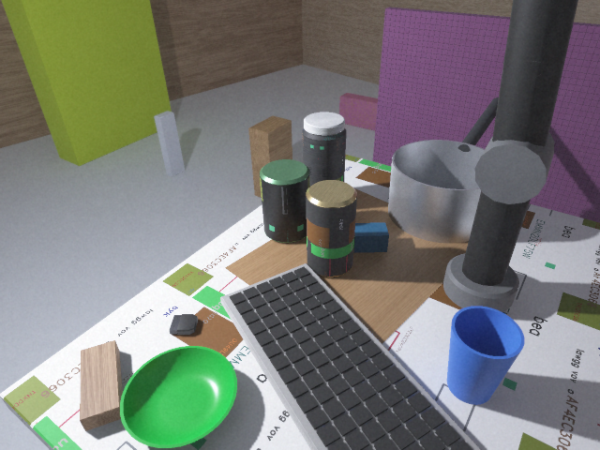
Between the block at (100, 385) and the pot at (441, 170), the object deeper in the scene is the pot.
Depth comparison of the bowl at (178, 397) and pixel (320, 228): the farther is pixel (320, 228).
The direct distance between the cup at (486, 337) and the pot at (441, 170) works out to 15.3 inches.
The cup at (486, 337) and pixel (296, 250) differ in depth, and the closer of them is the cup at (486, 337).
